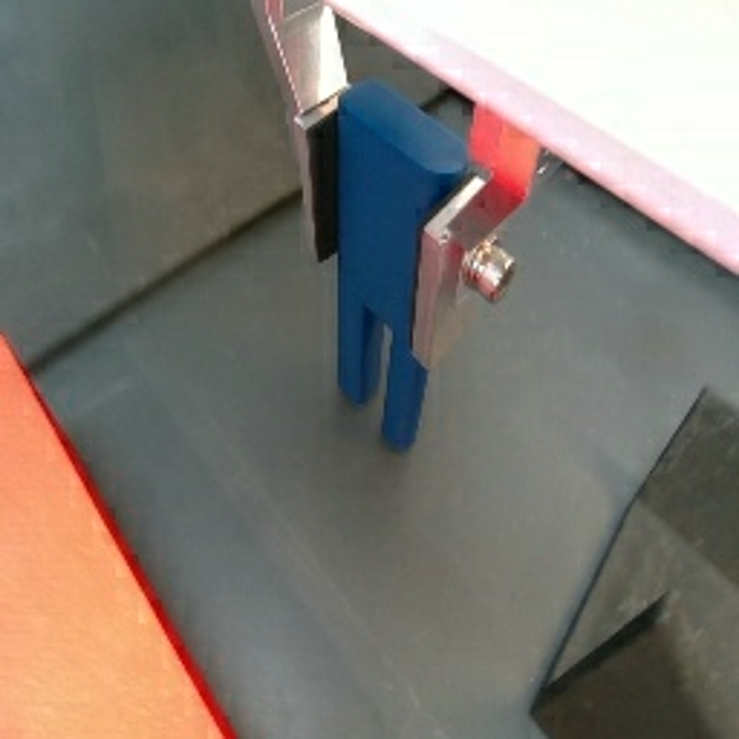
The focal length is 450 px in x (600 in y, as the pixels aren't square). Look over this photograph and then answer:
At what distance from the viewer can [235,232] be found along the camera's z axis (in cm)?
24.4

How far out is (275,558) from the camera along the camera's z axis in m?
0.165

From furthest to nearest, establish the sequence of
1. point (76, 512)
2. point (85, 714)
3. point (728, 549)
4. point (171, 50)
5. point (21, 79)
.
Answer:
1. point (171, 50)
2. point (21, 79)
3. point (728, 549)
4. point (76, 512)
5. point (85, 714)

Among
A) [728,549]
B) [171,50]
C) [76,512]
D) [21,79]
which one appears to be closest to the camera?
[76,512]

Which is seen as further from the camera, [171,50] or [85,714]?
[171,50]

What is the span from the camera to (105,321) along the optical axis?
0.212 metres

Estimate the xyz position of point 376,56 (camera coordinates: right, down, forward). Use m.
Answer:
(0.010, -0.151, 0.287)

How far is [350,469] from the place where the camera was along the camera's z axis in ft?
0.602

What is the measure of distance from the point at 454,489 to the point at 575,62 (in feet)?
0.437

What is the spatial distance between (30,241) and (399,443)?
0.171 m

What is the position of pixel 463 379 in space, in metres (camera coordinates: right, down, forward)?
(0.047, 0.004, 0.208)

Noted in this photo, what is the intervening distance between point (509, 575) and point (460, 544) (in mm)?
19

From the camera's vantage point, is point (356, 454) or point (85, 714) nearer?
point (85, 714)

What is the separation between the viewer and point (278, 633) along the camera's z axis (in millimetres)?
152

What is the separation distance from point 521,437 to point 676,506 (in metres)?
0.059

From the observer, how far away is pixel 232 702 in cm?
14.2

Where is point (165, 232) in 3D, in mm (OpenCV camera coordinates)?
(-96, -51, 221)

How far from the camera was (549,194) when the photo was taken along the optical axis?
28.2cm

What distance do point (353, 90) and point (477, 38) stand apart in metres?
0.054

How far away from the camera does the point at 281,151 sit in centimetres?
25.4

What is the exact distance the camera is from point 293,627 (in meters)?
0.153

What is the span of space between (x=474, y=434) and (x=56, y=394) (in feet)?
0.599

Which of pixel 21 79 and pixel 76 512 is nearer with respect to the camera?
pixel 76 512
